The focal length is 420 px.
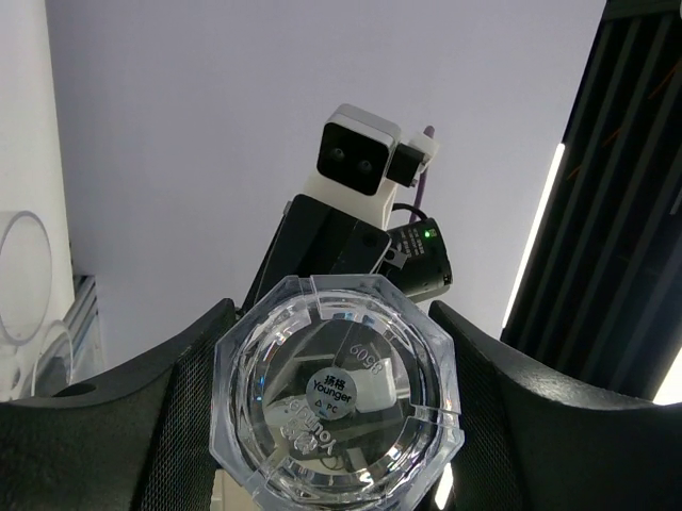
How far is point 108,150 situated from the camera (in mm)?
671

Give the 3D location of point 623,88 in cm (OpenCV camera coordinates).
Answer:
(135.1, -81.0, 198.2)

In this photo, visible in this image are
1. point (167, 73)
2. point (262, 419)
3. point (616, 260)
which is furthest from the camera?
point (616, 260)

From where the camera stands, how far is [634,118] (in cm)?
192.0

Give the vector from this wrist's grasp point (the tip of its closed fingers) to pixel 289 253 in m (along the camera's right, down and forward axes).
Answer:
(-0.025, -0.020, 0.076)

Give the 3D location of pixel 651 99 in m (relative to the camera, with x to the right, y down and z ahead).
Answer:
(1.422, -0.728, 1.900)

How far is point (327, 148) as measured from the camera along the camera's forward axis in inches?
9.86

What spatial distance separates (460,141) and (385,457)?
784 millimetres

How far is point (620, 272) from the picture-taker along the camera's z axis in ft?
6.927

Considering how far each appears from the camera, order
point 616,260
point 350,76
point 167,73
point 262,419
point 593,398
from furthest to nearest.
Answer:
1. point 616,260
2. point 350,76
3. point 167,73
4. point 262,419
5. point 593,398

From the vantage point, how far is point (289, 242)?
0.749ft

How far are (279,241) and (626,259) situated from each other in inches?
93.23

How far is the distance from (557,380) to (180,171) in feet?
2.392

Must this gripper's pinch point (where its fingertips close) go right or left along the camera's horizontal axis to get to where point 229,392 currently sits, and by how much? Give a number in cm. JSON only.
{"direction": "left", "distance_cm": 2.6}

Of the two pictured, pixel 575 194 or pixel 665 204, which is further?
pixel 575 194

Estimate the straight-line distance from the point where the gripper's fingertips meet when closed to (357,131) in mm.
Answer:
127

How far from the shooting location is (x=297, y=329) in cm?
11.7

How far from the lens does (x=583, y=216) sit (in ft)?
7.275

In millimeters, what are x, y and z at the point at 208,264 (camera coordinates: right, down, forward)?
(-253, 13, 791)

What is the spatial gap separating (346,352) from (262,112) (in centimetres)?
66.5

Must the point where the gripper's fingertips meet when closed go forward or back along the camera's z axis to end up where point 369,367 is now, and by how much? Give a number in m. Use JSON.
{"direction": "back", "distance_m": 0.035}

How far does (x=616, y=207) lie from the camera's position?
2105 millimetres

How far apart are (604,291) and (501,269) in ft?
5.134

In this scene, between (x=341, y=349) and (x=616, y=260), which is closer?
(x=341, y=349)

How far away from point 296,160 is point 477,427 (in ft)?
2.310

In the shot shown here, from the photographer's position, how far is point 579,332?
89.53 inches
